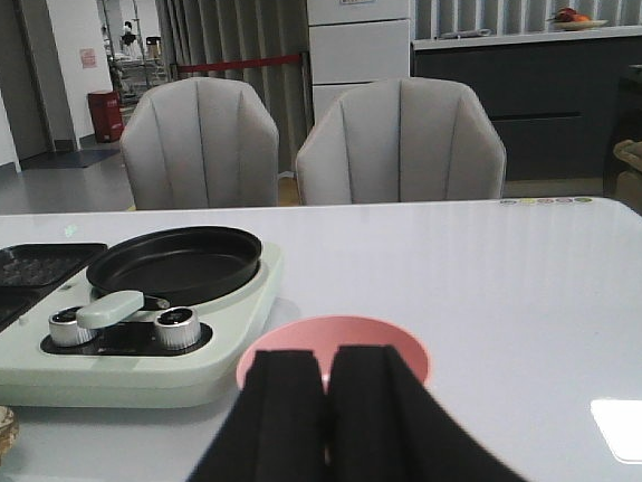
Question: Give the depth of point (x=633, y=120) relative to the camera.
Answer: 192 cm

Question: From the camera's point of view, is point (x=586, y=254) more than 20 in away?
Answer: Yes

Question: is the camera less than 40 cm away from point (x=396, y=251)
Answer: No

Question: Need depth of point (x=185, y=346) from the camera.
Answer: 40 cm

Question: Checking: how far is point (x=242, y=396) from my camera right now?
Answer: 10 cm

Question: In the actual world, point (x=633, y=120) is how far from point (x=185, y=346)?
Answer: 197 cm

